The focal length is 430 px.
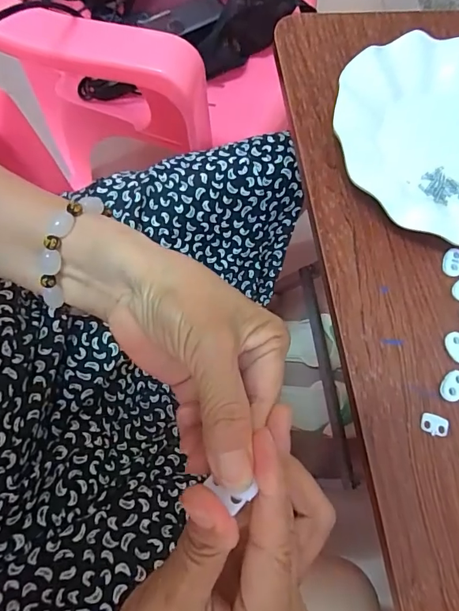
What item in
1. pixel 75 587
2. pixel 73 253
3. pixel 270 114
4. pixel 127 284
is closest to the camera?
pixel 127 284

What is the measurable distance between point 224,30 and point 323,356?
0.549 m

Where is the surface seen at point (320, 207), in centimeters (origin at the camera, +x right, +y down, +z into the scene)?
(7.3, -7.9, 33.1)

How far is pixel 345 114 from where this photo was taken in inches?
12.77

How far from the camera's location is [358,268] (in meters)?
0.317

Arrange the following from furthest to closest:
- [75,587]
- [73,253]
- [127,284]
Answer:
1. [75,587]
2. [73,253]
3. [127,284]

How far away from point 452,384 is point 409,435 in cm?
4.7

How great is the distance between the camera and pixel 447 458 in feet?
0.930

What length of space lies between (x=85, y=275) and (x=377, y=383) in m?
0.205

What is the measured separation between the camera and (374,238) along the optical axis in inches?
12.67

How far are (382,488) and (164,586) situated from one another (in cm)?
16.7

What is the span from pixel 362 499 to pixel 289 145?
636 millimetres

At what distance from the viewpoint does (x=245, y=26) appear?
65.2 centimetres

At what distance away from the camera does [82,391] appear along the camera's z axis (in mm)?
399

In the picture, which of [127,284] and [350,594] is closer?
[127,284]

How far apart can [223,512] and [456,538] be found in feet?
0.629

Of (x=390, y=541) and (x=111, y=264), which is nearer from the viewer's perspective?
(x=111, y=264)

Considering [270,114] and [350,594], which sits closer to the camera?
[350,594]

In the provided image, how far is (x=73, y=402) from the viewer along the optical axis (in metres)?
0.395

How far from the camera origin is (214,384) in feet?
0.593

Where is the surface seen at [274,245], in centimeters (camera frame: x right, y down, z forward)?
(5.8, -7.6, 52.4)

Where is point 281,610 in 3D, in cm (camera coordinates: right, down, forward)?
(2.1, 11.9, 17.1)

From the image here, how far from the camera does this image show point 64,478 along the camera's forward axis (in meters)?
0.379
